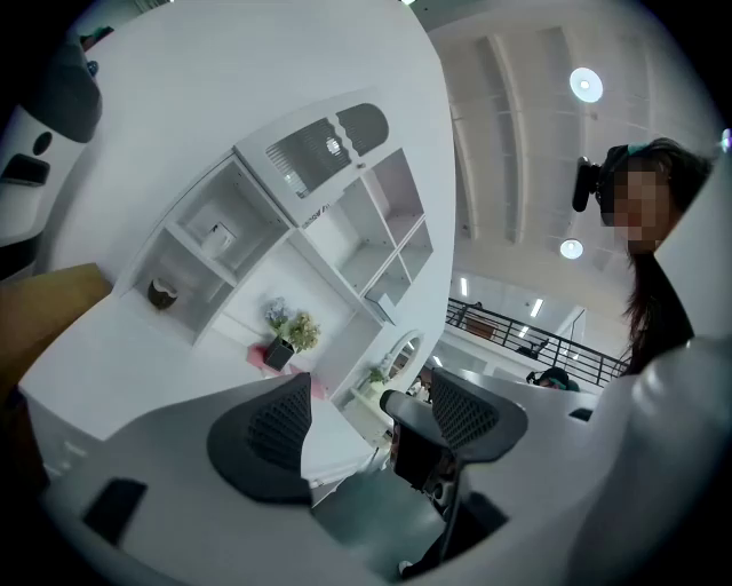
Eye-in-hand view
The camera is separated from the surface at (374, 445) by 1.06 meters.
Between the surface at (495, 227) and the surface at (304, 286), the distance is 5.69 meters.
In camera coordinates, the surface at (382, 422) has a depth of 1.12 meters.
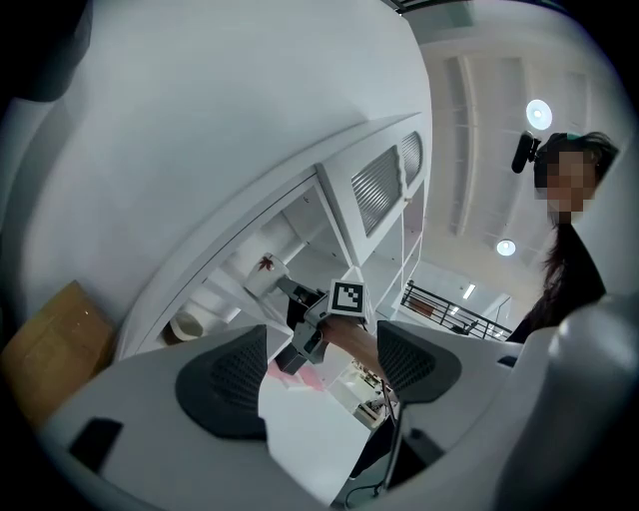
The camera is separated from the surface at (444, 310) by 3.63 meters.
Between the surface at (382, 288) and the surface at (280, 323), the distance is 0.61 meters.
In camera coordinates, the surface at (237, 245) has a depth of 0.21 meters.
